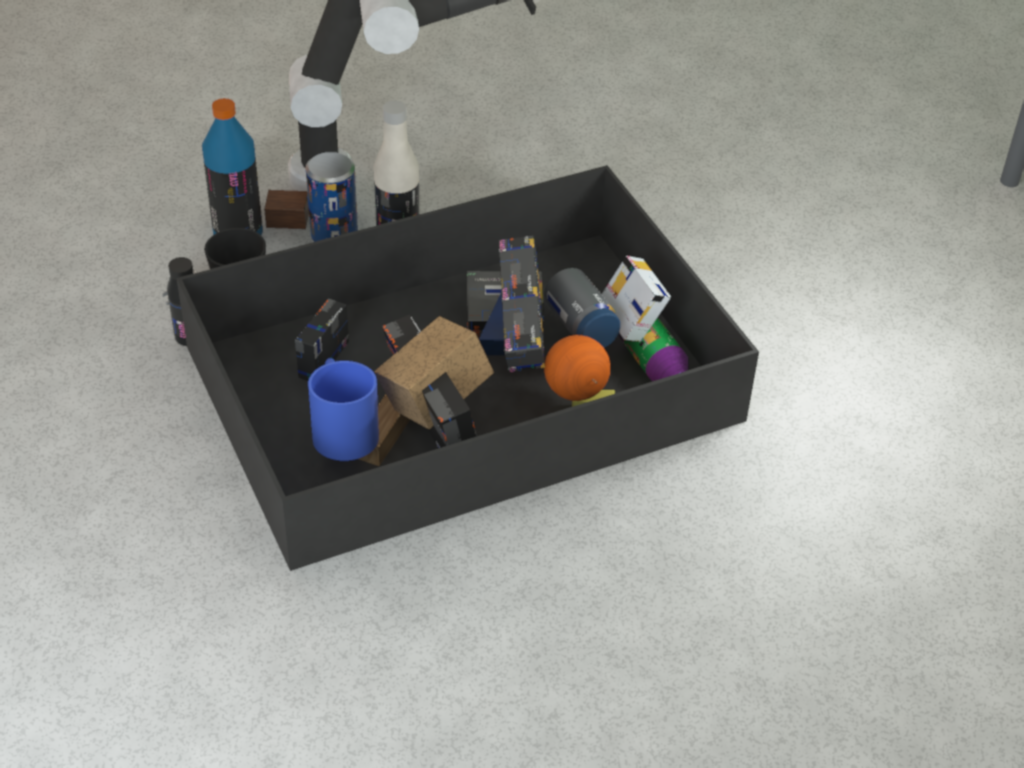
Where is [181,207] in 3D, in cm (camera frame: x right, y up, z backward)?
(-46.8, 25.0, -231.3)

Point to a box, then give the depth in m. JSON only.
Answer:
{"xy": [521, 304], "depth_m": 2.005}

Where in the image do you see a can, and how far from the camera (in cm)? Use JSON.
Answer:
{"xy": [331, 195], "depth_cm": 218.6}

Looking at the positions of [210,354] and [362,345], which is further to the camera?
[362,345]

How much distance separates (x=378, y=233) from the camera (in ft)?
6.922

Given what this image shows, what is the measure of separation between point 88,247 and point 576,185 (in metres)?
0.675

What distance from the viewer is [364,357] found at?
210.0cm

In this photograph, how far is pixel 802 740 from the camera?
1.709 metres

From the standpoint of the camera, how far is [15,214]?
229.2 cm

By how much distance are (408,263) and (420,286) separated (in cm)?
4.6

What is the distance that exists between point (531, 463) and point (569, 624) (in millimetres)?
205

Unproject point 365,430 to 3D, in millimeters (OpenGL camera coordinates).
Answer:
(-170, -54, -1900)

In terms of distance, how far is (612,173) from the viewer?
2.199 meters

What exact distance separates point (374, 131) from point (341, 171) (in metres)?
0.289

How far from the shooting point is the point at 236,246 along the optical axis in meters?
2.155

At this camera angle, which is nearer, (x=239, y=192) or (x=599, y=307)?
(x=599, y=307)

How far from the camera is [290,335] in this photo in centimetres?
212.5

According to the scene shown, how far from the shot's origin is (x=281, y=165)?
2.389m

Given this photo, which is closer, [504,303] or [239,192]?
[504,303]
